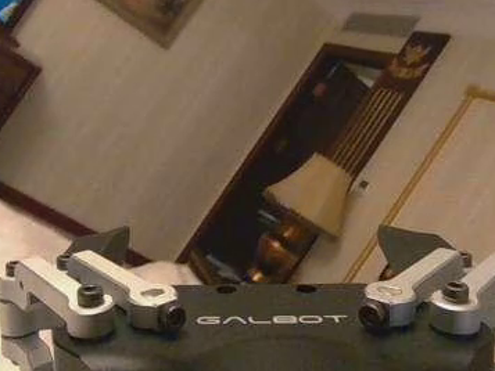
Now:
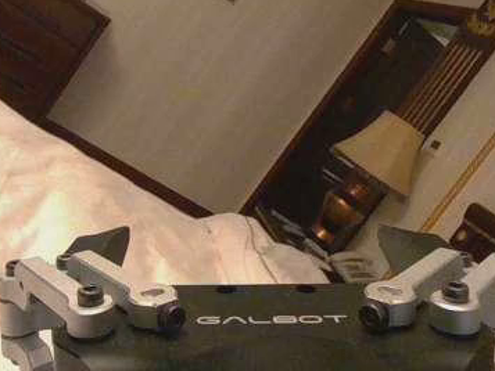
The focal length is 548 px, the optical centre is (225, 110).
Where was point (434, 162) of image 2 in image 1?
[363, 202]
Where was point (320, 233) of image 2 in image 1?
[256, 276]
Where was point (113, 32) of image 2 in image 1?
[45, 81]
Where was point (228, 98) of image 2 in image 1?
[164, 144]
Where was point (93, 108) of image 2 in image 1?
[26, 157]
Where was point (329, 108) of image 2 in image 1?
[264, 151]
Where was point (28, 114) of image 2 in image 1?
out of view
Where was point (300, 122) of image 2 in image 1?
[236, 165]
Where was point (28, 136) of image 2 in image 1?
out of view
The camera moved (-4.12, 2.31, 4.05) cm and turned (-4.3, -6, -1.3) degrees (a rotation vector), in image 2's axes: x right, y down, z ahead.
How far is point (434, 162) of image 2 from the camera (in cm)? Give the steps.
Same point in image 1: (363, 202)
Lens distortion: small
Without the rotation = (363, 202) rotated by (4.3, 6, 1.3) degrees = (422, 166)
Shift in x = 422 − 434 = -12 px
Pixels from centre = 422 − 225 = 197 px
Depth = (focal length × move right − pixels from centre × move ahead) / shift = (548 × (-4.12) − 197 × 4.05) / (-12) = (-2257.76 − 797.85) / (-12) = -3055.61 / (-12) = 254.6 cm
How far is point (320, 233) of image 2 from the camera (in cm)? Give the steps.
Same point in image 1: (256, 276)
Lens distortion: small
Without the rotation = (256, 276) rotated by (4.3, 6, 1.3) degrees = (310, 235)
Shift in x = 310 − 320 = -10 px
Pixels from centre = 310 − 225 = 85 px
Depth = (focal length × move right − pixels from centre × move ahead) / shift = (548 × (-4.12) − 85 × 4.05) / (-10) = (-2257.76 − 344.25) / (-10) = -2602.01 / (-10) = 260.2 cm
